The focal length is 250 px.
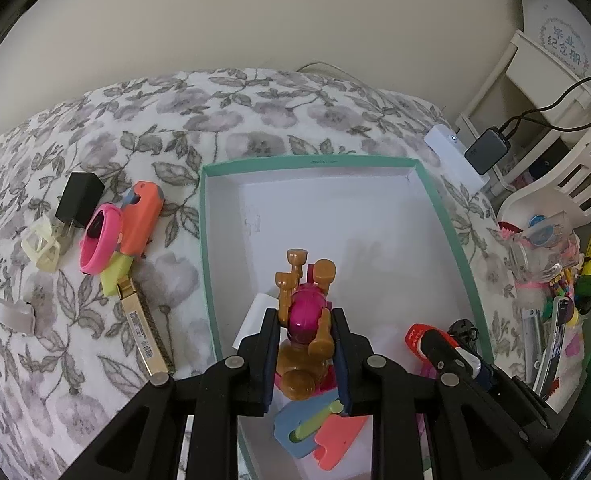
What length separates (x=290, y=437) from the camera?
126mm

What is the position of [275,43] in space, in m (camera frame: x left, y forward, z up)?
(0.036, 0.316, 0.331)

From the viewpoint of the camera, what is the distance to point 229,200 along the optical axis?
214 mm

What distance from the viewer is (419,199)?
0.254 meters

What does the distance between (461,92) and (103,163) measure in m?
0.648

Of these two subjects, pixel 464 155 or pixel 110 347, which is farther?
pixel 464 155

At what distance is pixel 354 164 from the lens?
0.776 feet

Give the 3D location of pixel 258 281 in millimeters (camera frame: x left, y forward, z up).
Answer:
(29, 188, -32)

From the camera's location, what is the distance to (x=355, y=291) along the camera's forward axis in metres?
0.197

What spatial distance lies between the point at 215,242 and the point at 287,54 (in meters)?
0.355

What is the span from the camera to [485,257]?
0.245 metres

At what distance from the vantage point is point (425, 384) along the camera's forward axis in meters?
0.064

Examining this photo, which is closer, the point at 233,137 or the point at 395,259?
the point at 395,259

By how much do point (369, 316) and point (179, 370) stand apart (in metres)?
0.157

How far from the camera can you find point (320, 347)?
94 millimetres

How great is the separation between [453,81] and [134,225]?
0.588 metres

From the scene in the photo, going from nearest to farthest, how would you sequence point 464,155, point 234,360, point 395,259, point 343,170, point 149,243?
point 234,360
point 149,243
point 395,259
point 343,170
point 464,155
